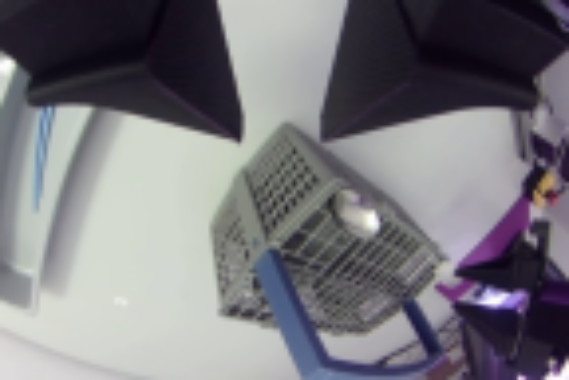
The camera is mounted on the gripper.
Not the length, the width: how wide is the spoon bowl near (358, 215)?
0.8 inches
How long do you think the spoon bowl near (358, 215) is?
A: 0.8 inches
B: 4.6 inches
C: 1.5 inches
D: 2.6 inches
C: 1.5 inches
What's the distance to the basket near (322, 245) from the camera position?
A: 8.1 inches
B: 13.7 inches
A: 8.1 inches
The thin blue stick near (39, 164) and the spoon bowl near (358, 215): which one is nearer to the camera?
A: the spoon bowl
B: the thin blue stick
A: the spoon bowl
